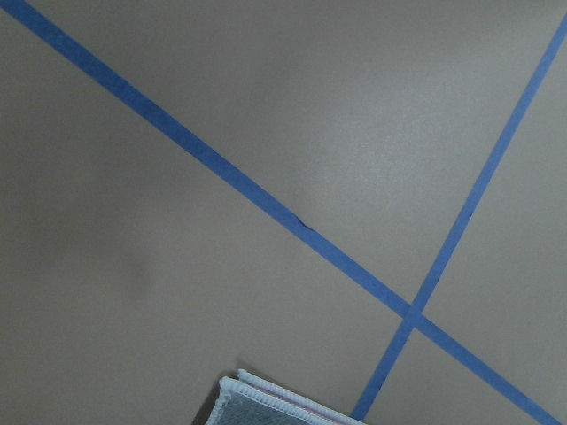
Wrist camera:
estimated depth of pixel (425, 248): 0.275 meters
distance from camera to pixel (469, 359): 0.285 meters
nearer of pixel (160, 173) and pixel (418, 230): Pixel (160, 173)
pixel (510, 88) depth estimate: 0.306 meters
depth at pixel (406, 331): 0.268 meters
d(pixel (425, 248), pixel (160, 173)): 0.176 meters
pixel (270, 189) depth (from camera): 0.241 meters
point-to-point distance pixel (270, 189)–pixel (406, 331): 0.129 meters
